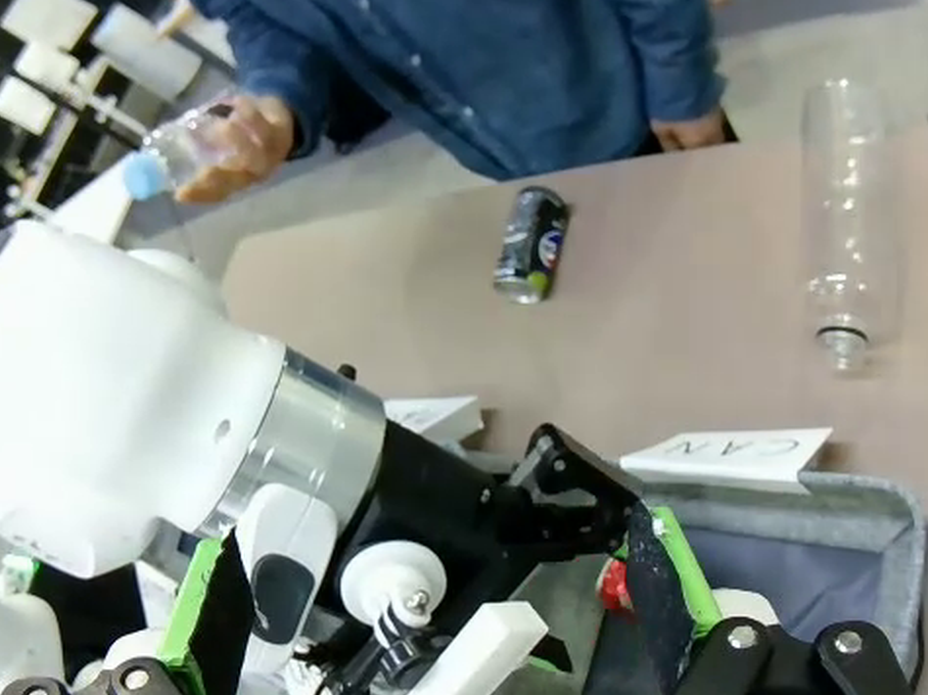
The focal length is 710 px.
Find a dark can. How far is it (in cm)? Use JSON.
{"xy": [535, 230], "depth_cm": 70.6}
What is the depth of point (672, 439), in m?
0.56
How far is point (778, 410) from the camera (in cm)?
50.2
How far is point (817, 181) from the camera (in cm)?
52.8
